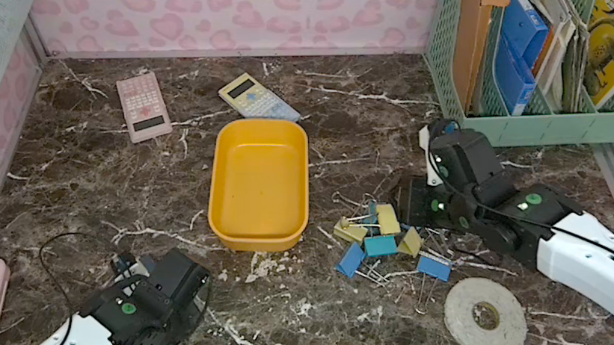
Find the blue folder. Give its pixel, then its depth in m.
(523, 34), 0.984 m
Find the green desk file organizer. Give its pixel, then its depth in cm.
(529, 45), 97.5 cm
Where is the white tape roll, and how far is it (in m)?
(498, 343), 0.834 m
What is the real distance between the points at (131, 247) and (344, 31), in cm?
63.2
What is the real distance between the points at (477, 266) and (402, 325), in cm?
16.6
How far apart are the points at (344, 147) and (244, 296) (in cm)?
33.9
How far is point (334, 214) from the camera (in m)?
0.98
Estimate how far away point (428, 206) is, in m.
0.73
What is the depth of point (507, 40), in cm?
101.9
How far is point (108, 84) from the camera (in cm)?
118.5
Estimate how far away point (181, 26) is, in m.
1.23
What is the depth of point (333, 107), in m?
1.14
